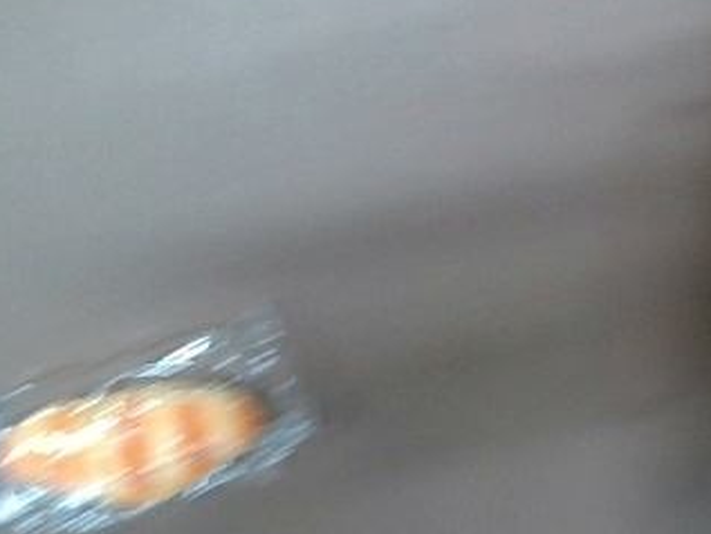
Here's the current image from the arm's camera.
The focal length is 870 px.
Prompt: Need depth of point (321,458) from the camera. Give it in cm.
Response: 52.0 cm.

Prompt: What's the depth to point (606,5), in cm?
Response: 47.1 cm.

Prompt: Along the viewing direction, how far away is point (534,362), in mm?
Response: 512 mm.

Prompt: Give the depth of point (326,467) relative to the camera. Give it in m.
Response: 0.522 m.

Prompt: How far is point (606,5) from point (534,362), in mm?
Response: 205 mm.

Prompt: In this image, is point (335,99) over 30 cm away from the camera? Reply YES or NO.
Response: YES.

